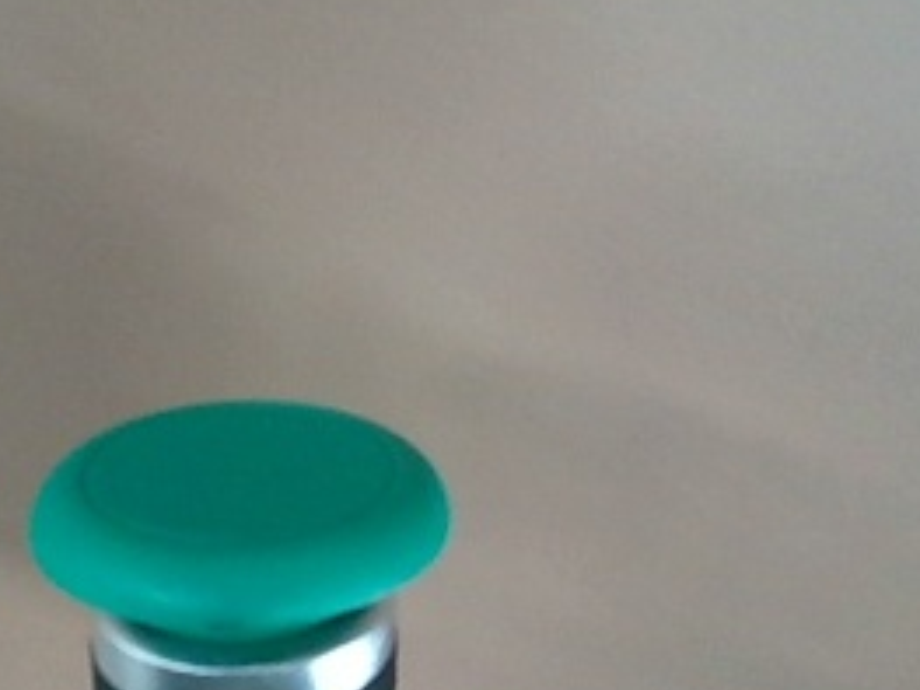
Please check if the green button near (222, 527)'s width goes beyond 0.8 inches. Yes
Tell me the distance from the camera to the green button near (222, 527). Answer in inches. 5.1 inches
